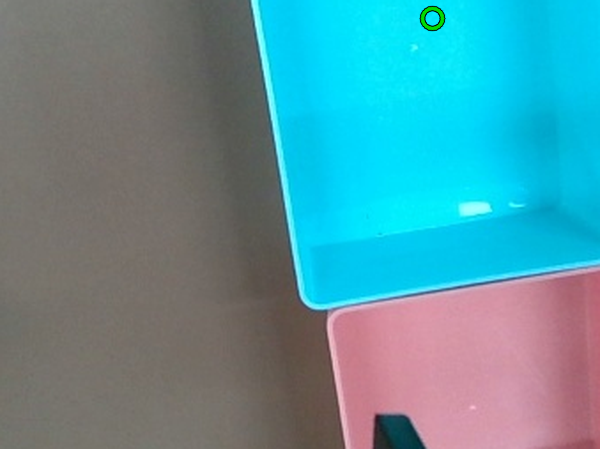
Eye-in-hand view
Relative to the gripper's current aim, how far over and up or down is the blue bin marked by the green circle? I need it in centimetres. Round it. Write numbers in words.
Eighteen centimetres to the right, fourteen centimetres up

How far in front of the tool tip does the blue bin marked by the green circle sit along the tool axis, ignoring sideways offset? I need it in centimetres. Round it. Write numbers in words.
Thirty-eight centimetres

